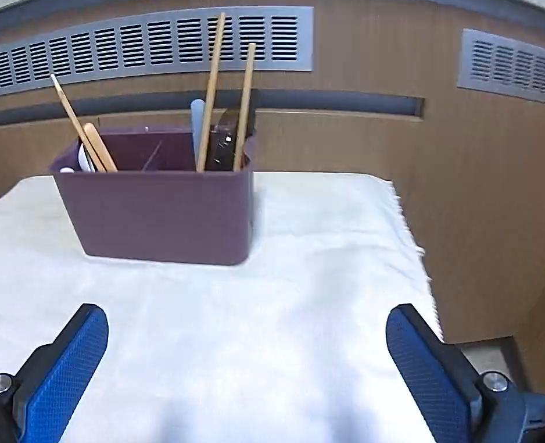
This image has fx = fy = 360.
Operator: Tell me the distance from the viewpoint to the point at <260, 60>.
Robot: 393mm
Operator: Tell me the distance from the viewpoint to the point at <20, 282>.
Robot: 299mm
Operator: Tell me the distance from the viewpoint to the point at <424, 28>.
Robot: 359mm
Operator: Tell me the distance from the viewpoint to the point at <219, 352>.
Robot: 257mm
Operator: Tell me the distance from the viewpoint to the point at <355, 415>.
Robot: 210mm
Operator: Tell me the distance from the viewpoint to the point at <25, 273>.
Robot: 310mm
